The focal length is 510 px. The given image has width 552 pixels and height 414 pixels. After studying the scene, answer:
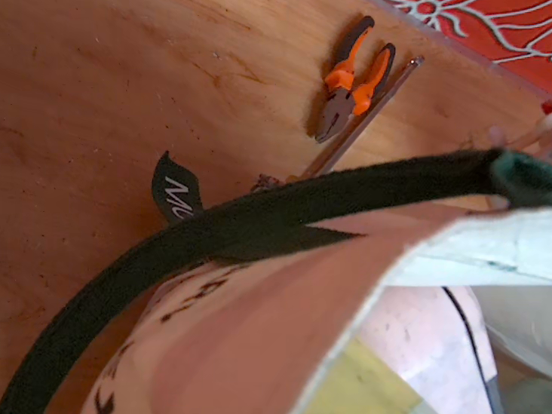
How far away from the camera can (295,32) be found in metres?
0.444

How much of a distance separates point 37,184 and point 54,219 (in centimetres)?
2.1

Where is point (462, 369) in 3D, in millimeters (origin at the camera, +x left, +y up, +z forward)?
(-58, -48, 175)

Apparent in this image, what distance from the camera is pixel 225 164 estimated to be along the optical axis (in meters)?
0.357

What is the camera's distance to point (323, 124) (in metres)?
0.421

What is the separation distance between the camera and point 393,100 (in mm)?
506

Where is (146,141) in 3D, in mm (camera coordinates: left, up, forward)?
(85, 40, 321)

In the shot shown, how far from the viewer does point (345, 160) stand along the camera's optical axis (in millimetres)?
443

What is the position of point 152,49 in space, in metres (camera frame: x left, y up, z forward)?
(0.088, 0.104, 0.344)

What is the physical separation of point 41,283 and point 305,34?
0.306 metres

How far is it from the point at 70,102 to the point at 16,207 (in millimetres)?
72

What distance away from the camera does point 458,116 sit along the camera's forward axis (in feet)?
1.888

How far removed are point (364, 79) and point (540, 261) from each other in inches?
14.46

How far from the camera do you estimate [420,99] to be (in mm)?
538

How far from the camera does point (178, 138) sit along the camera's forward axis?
0.337 meters

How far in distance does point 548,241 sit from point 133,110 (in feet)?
0.838

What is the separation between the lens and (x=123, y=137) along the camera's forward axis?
0.310m
